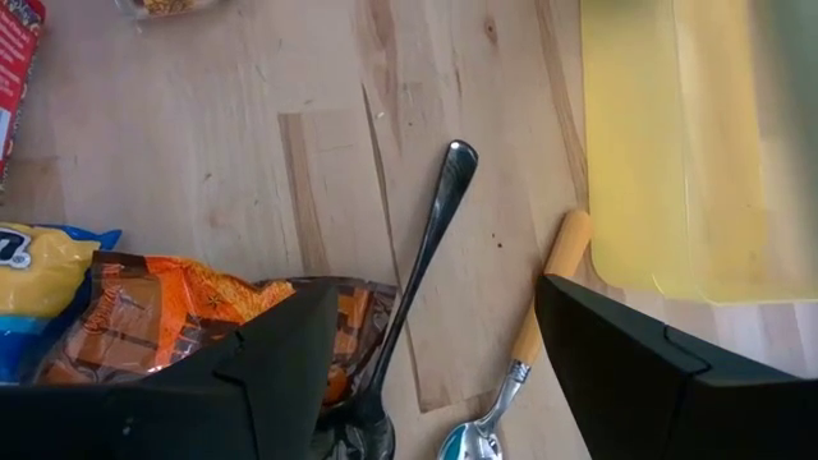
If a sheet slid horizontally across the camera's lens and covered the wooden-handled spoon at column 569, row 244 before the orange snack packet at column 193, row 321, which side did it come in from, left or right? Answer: right
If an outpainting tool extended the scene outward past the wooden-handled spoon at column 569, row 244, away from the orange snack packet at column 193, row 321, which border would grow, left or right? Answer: right
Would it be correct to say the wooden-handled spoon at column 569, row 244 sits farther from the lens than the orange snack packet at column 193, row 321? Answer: yes
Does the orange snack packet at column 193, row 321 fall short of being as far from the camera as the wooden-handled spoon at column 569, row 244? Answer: yes
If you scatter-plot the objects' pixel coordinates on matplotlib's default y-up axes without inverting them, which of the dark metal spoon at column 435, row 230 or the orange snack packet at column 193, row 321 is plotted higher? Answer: the orange snack packet
